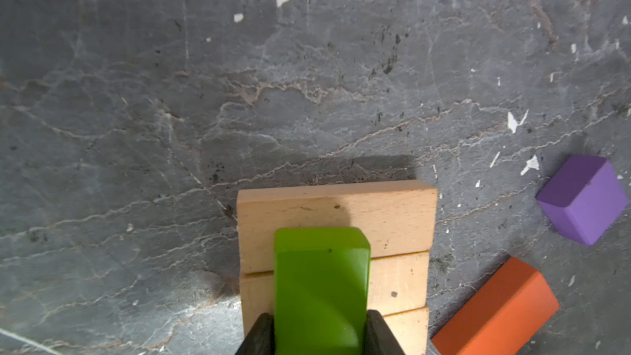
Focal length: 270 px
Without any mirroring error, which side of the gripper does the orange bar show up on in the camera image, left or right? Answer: Right
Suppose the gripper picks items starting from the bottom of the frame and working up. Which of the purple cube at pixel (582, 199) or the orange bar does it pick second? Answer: The purple cube
